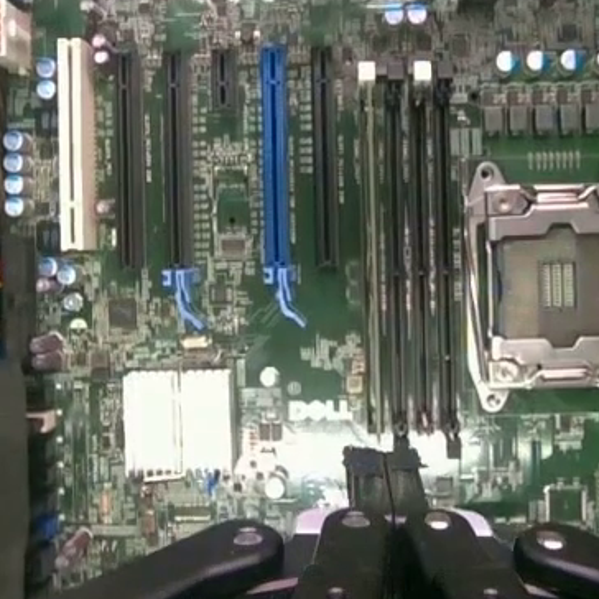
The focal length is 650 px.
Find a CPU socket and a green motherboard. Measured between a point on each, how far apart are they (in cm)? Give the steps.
CPU socket: pixel (561, 308), depth ≈ 26.7 cm
Green motherboard: pixel (313, 165), depth ≈ 27.0 cm
Gap across the image ≈ 11.9 cm
Depth gap = 27.0 − 26.7 = 0.3 cm
Straight-line distance = √(gap across the image² + depth gap²) = √(11.9² + 0.3²) = 11.9 cm
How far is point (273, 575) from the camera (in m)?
0.089
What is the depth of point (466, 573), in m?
0.084
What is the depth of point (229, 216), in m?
0.273
